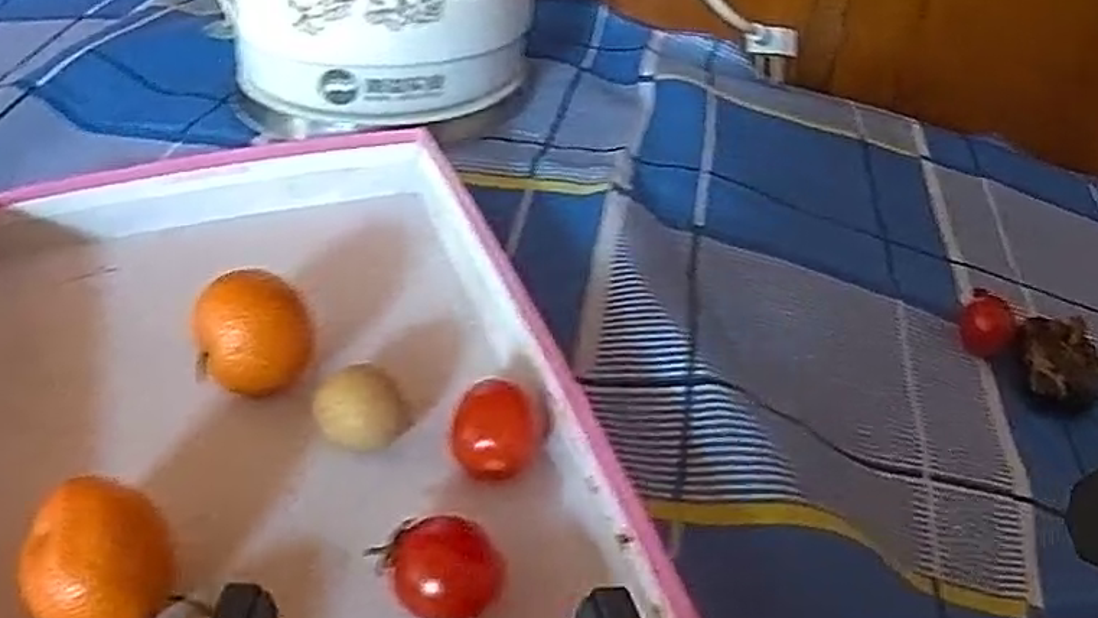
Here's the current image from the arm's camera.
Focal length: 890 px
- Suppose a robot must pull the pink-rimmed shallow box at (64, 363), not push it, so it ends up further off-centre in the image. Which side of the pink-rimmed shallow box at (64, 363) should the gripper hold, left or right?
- Left.
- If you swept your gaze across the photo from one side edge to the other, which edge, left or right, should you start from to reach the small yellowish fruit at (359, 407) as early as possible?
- Left.
